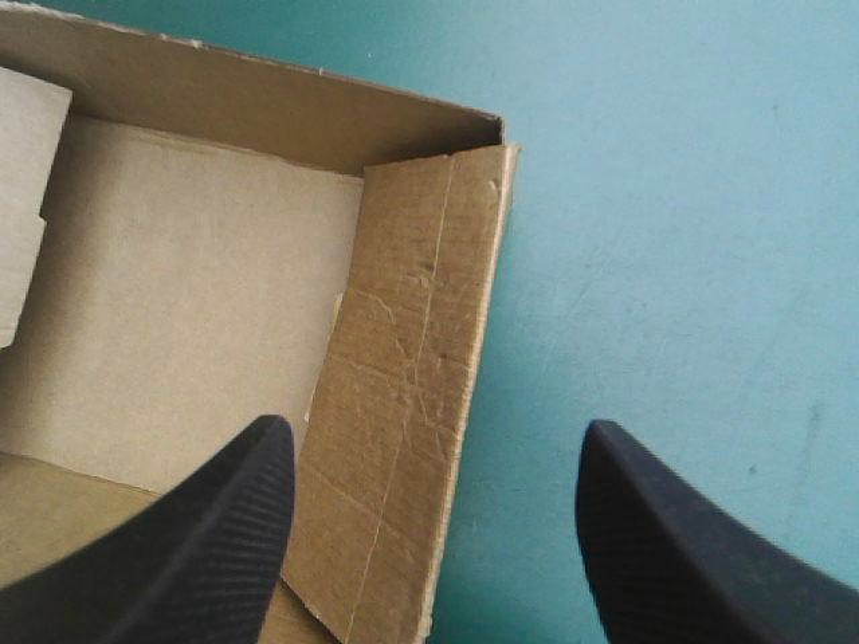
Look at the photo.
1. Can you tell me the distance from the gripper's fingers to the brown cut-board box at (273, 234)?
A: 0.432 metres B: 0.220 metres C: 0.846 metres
B: 0.220 metres
